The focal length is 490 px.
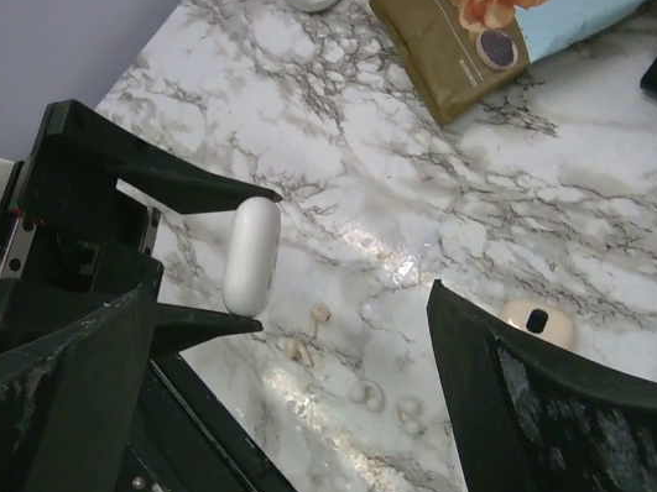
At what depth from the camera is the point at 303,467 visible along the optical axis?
16.25 inches

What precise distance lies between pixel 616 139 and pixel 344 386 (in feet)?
1.01

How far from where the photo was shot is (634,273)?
37.1 centimetres

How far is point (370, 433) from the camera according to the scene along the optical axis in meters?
0.40

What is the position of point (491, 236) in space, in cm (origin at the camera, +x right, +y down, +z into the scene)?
(13.8, -0.8, 41.8)

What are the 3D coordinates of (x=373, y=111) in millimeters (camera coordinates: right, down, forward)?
(46, -139, 502)

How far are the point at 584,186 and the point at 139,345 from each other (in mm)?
384

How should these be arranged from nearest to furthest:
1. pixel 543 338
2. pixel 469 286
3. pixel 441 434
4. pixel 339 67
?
1. pixel 543 338
2. pixel 441 434
3. pixel 469 286
4. pixel 339 67

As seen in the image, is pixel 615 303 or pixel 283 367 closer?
pixel 615 303

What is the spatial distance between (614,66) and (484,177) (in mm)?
146

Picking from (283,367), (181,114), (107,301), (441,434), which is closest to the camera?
(107,301)

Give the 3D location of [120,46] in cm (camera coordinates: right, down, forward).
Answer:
(-30.6, -29.4, 69.3)

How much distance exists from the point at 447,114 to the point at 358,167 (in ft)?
0.33

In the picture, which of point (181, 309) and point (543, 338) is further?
point (543, 338)

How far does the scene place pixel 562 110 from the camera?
430 mm

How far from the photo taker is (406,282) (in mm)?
432

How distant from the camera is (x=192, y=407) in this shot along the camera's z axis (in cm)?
47.2

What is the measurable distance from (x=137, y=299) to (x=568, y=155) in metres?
0.39

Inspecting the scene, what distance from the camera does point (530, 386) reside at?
8.2 centimetres

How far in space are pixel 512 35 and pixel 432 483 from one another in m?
0.38

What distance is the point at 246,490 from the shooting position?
42.8 cm

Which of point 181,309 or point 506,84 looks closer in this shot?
point 181,309

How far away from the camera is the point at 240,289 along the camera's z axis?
0.25 meters
